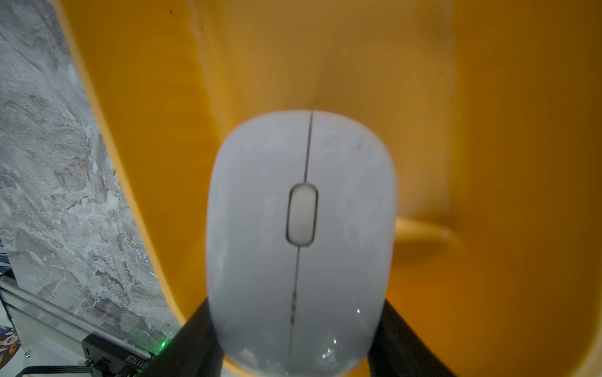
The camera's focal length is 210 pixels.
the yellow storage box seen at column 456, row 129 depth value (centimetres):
10.7
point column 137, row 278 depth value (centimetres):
22.6
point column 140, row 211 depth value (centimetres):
10.1
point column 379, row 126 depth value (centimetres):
11.8
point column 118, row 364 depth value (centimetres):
27.8
